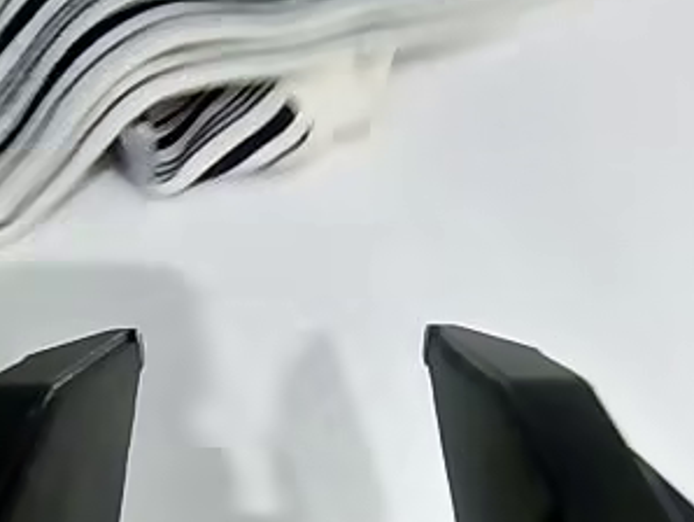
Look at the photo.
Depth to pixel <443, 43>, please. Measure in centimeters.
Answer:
18.3 cm
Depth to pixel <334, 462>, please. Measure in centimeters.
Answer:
14.4 cm
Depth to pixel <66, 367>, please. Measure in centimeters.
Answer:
8.0 cm
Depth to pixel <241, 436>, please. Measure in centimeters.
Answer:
14.4 cm
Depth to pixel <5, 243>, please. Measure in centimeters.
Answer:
15.1 cm
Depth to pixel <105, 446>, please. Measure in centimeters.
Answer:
8.5 cm
